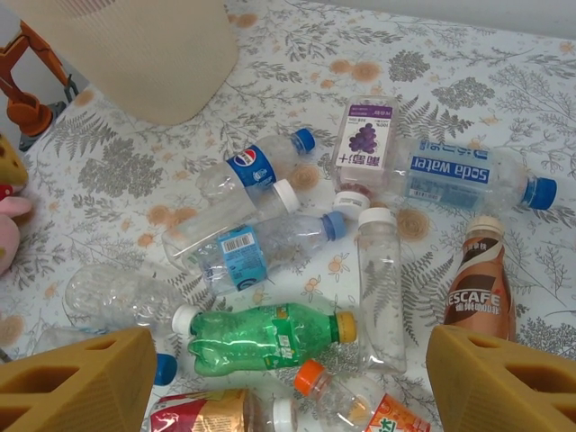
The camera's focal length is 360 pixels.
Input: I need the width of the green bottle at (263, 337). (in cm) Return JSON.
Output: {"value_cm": 5.7}
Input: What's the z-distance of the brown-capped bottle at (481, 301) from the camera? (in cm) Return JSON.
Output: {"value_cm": 30.1}
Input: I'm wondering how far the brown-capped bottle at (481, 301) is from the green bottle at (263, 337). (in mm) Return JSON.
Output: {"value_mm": 194}
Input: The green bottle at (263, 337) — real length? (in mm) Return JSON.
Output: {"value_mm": 161}
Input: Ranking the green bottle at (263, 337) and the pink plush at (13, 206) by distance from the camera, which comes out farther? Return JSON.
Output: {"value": "pink plush"}
